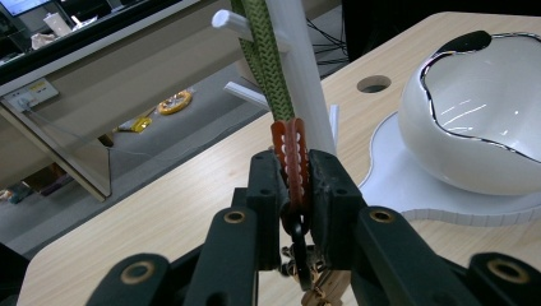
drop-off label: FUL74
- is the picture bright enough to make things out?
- yes, it's lit well enough to see the table and the things on it clearly.
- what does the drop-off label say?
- FUL74
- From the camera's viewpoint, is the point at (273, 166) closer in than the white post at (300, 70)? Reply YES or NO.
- YES
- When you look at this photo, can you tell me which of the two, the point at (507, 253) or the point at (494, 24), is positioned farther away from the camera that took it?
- the point at (494, 24)
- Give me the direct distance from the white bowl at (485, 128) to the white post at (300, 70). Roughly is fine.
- approx. 217 mm
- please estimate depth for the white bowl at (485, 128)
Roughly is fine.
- approx. 258 mm
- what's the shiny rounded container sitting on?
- a white wavy-edged base on the table
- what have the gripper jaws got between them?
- they're pinching a reddish-brown piece with stitching that's attached to a green woven strap.
